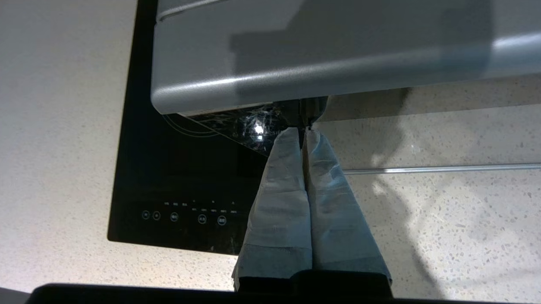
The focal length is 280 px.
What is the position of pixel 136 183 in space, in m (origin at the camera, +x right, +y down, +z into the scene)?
(-0.214, 0.049, 0.441)

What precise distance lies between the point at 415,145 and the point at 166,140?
35.1 cm

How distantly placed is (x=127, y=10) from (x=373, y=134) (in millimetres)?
498

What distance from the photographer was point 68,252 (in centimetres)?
46.6

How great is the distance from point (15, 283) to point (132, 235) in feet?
0.896

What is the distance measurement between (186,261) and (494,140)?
1.350ft

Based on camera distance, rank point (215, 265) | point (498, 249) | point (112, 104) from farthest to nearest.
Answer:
1. point (112, 104)
2. point (215, 265)
3. point (498, 249)

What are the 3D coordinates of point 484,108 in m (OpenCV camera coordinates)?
(0.237, -0.048, 0.304)

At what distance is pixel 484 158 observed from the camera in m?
0.298

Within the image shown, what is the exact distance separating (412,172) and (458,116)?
0.266ft

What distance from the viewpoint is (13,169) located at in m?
0.548

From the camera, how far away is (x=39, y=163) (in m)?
0.526

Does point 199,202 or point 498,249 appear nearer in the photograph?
point 498,249

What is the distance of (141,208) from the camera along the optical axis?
16.90 inches

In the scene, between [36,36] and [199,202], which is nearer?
[199,202]

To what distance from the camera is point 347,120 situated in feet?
1.151

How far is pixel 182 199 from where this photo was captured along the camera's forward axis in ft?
1.337

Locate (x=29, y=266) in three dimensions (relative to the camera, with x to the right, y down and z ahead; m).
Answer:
(-0.428, 0.204, 0.489)

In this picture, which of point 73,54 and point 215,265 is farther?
point 73,54

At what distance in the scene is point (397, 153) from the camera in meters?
0.328

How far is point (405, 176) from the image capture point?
0.321 metres

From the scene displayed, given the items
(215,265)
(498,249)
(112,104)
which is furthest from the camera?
(112,104)

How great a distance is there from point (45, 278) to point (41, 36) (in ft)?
1.609
